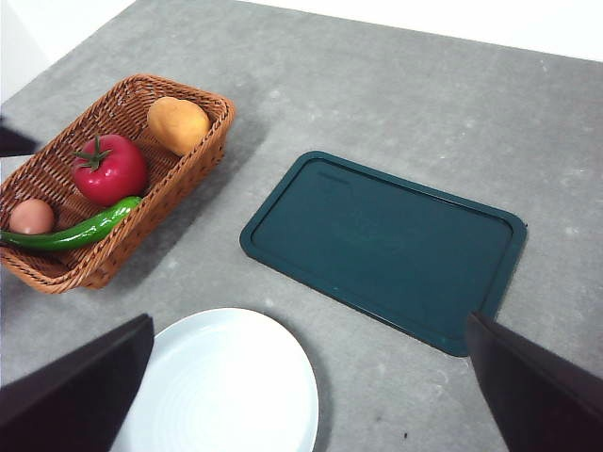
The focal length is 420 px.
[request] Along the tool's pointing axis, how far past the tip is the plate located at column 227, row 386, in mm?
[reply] 198
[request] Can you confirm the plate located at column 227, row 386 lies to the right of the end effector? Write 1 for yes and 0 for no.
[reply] 0
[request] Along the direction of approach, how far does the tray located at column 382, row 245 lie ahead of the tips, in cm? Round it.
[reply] 30
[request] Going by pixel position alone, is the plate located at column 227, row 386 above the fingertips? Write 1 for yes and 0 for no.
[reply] 0
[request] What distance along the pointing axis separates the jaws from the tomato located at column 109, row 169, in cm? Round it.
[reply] 37
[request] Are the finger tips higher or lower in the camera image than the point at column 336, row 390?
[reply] higher
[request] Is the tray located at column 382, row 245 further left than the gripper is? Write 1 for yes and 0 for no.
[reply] 0
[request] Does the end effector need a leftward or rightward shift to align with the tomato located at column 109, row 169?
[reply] left
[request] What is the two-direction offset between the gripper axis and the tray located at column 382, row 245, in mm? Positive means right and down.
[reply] [76, 108]
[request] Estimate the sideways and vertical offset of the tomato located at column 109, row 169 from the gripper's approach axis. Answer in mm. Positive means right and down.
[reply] [-224, 43]
